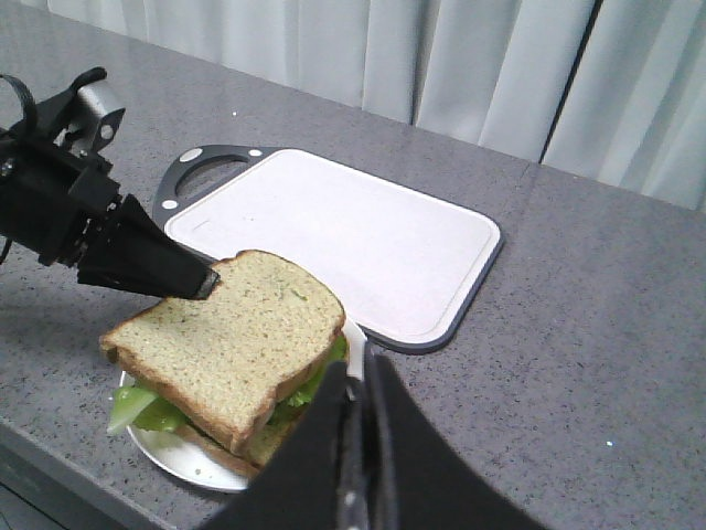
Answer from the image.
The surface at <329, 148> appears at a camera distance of 73.3 cm.
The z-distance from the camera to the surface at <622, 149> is 70.8 cm.
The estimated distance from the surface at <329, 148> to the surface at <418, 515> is 69.3 cm.
